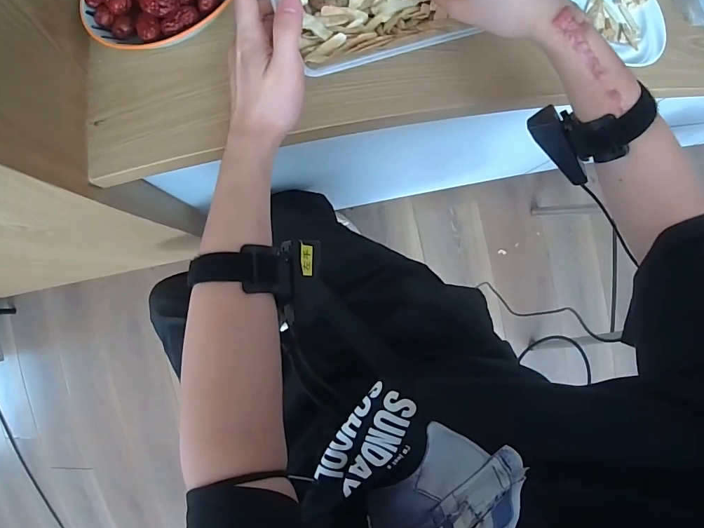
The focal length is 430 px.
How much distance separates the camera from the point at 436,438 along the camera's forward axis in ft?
1.118

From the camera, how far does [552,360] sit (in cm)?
115.6

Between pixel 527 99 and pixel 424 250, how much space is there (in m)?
0.855

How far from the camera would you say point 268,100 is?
0.991 ft

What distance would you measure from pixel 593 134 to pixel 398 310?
283 mm

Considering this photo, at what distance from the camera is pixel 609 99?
0.255m

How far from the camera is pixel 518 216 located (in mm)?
1245

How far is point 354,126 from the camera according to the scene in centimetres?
38.8

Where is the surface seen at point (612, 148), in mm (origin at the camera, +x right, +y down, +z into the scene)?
(194, -82, 272)

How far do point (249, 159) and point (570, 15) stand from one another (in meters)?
0.257

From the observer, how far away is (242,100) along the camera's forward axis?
31.2 centimetres

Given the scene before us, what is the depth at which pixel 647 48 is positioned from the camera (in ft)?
1.225

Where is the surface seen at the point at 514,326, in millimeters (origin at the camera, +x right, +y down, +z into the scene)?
(485, 194, 1230)

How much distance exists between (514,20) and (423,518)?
37.8 centimetres

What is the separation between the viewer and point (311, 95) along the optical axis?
0.360 meters

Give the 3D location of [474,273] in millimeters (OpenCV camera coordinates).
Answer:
(359, 31, 1237)
